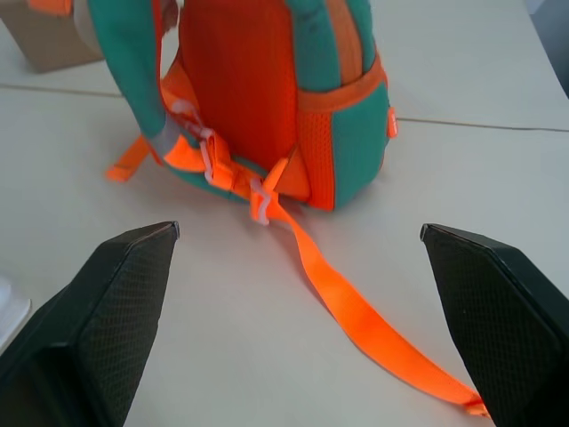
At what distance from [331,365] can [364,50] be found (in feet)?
0.562

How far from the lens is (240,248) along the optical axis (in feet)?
0.797

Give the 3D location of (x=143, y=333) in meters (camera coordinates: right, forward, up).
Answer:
(-0.030, 0.076, -0.026)

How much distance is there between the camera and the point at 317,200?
23.1 cm

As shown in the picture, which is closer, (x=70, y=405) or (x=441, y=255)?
(x=70, y=405)

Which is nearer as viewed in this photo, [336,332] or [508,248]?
[508,248]

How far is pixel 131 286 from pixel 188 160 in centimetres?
17.6

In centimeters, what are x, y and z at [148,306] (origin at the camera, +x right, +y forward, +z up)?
(-3.0, 8.0, -2.2)

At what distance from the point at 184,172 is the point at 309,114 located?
0.104 m

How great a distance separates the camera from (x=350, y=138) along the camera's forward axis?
8.12 inches

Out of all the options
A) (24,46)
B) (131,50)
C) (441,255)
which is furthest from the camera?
(24,46)

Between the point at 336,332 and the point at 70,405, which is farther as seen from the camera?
the point at 336,332

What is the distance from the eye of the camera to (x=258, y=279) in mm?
226

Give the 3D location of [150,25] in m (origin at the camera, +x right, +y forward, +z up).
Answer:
(-0.068, 0.183, 0.099)

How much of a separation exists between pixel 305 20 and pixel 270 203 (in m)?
0.108

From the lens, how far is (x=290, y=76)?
18.9 cm

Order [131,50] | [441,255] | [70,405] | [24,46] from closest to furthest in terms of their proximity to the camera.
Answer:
[70,405] → [441,255] → [131,50] → [24,46]

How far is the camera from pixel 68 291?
61mm

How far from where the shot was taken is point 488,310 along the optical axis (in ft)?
0.228

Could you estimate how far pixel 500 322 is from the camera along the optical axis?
66 mm

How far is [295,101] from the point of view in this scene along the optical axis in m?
0.197

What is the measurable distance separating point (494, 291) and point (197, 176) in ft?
0.703

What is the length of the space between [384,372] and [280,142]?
0.474ft
